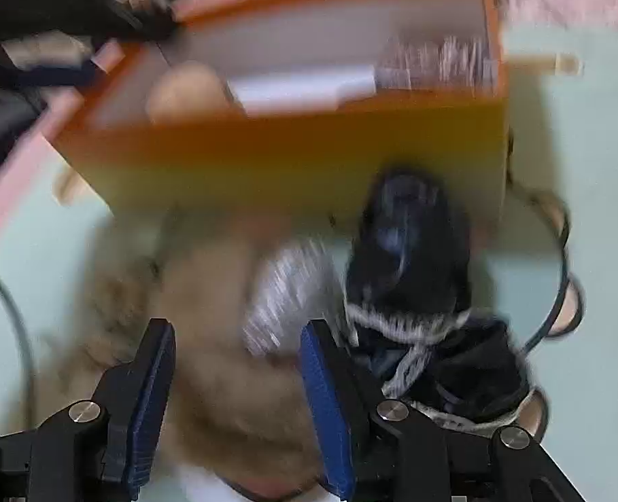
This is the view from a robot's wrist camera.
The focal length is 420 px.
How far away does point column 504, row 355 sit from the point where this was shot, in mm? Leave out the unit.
113
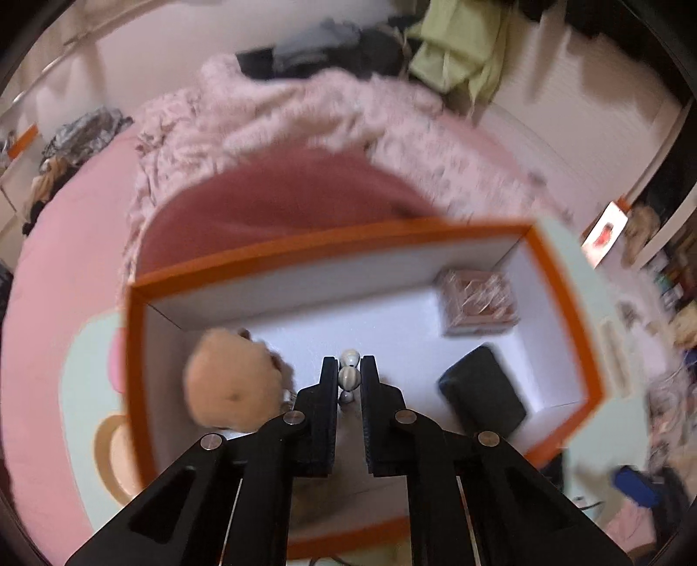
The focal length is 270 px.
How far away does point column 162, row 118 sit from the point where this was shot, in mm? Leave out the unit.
533
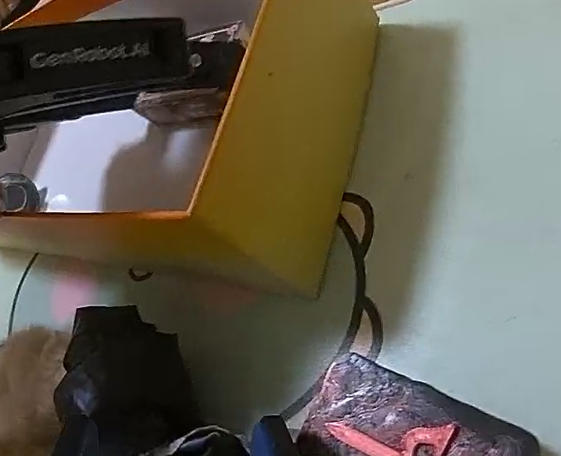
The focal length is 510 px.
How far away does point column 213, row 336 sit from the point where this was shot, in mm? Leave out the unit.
187
